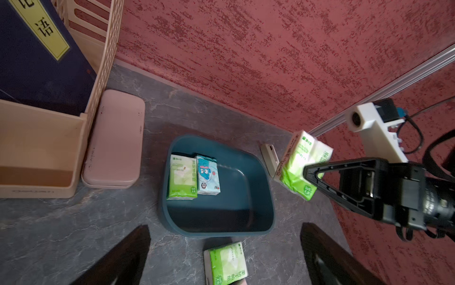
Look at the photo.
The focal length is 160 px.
Query: The dark teal storage box seen at 237,212 doesn't move, so does the slim pink case seen at 114,150 have to travel farther from the camera or closer to the camera to get to it?
Result: farther
Query: To bring the slim pink case seen at 114,150 to the dark teal storage box seen at 237,212, is the motion to the right or to the left in the image?
Result: right
Query: Does the green packet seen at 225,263 lie within 50 cm of the gripper's fingertips in a direct line?
Result: yes
Query: Judging by the image, which way, down or up, should the green packet go to reach the dark teal storage box seen at 237,212?
Result: up
